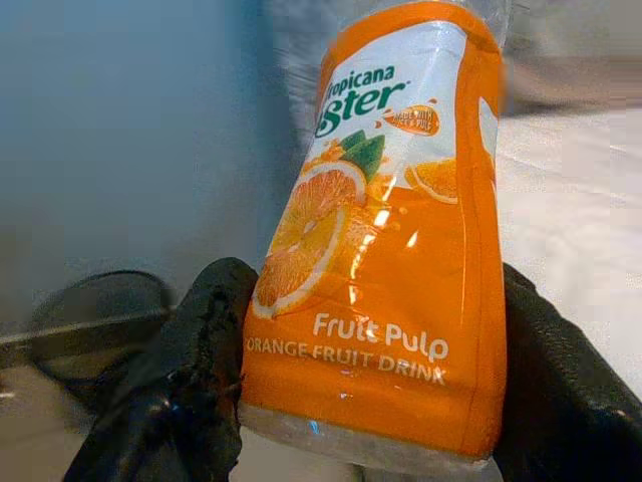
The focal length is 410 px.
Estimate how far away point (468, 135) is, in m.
0.084
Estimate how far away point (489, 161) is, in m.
0.086
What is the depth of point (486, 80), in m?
0.093
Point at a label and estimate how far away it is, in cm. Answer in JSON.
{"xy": [375, 328], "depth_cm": 6.4}
